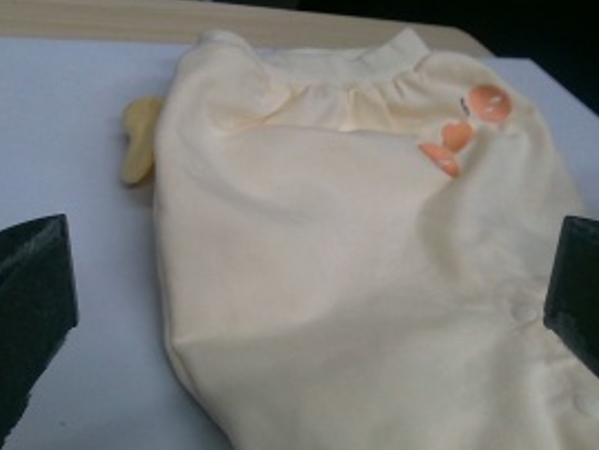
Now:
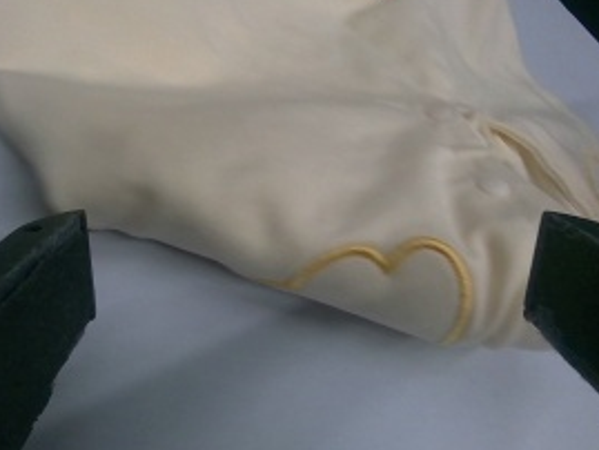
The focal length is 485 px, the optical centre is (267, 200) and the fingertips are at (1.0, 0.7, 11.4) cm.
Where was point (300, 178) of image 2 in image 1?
[431, 430]
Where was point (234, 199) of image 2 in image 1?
out of view
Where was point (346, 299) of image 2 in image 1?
out of view
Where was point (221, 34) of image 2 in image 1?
[331, 261]
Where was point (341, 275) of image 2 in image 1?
out of view
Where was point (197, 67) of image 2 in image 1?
[317, 300]
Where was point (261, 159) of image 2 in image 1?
[398, 418]
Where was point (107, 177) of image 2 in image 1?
out of view
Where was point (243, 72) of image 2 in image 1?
[350, 293]
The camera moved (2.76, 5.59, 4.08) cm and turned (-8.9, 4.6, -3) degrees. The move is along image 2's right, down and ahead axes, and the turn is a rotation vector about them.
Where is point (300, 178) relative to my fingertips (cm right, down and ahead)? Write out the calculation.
In image 1: (431, 430)
Lens distortion: small
Without the rotation = (431, 430) rotated by (8.9, -4.6, 3) degrees = (371, 346)
Parallax in y = 346 − 178 = 168 px
Pixels from centre = 346 − 200 = 146 px
Depth = (focal length × move down − pixels from centre × move ahead) / parallax = (485 × 5.59 − 146 × 4.08) / 168 = (2711.15 − 595.68) / 168 = 2115.47 / 168 = 12.6 cm
Right of the camera = (x − centre x) × depth / focal length = (300 − 267) × 12.6 / 485 = 0.9 cm
Down from the camera = (y − centre y) × depth / focal length = (178 − 200) × 12.6 / 485 = -0.6 cm
Offset = (right, down, depth) − fingertips = (0.9, -0.6, 12.6) − (1.0, 0.7, 11.4) = (-0.1, -1.3, 1.2) cm
If I closed now, would that point be between the fingertips? no
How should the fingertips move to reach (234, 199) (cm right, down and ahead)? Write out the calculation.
In image 1: out of view, so can't triangulate
Depth by eye ≈ 11.8 cm
Right of the camera = (x − centre x) × depth / focal length = (234 − 267) × 11.8 / 485 = -0.8 cm
Down from the camera = (y − centre y) × depth / focal length = (199 − 200) × 11.8 / 485 = 0.0 cm
Offset = (right, down, depth) − fingertips = (-0.8, 0.0, 11.8) − (1.0, 0.7, 11.4) = (-1.8, -0.7, 0.4) cm
If I closed now, would that point be between the fingertips? maybe
